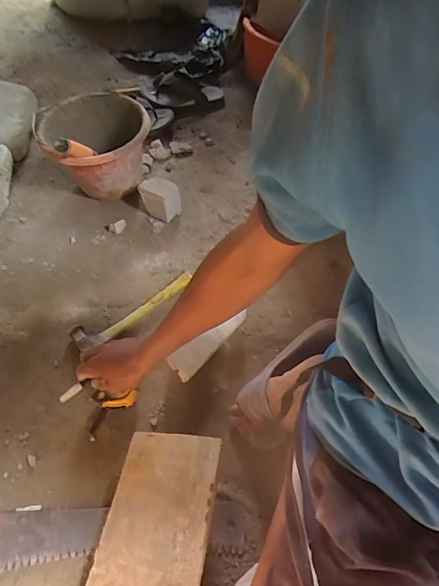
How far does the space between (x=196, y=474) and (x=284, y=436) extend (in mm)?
177

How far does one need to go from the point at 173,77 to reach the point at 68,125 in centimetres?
47.5

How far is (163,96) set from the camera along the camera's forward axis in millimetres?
1264

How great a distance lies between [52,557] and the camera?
0.53m

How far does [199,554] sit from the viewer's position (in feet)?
1.52

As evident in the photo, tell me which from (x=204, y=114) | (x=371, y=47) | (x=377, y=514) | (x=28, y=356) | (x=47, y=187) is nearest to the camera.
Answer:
(x=371, y=47)

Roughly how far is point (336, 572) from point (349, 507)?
0.06 meters

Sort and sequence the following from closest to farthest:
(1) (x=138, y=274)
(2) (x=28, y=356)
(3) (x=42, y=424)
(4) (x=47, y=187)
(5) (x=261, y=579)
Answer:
(5) (x=261, y=579)
(3) (x=42, y=424)
(2) (x=28, y=356)
(1) (x=138, y=274)
(4) (x=47, y=187)

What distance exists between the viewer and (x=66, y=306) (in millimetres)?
796

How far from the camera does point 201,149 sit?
114.5 centimetres

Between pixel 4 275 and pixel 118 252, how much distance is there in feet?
0.82

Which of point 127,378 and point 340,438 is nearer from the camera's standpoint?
point 340,438

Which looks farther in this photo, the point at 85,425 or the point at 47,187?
the point at 47,187

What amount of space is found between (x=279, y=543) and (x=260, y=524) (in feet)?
0.53

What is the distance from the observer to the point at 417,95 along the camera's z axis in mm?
143

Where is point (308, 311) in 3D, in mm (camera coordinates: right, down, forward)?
(196, 41, 823)

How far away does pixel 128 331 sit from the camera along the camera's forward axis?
2.444ft

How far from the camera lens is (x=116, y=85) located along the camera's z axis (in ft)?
4.68

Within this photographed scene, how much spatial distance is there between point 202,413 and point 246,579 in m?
0.25

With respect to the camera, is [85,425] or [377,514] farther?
[85,425]

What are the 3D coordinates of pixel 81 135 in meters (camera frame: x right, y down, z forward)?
(-0.375, -0.428, 1.045)

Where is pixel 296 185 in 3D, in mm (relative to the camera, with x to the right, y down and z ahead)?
(39, -54, 190)

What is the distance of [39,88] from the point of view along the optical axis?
1353 millimetres
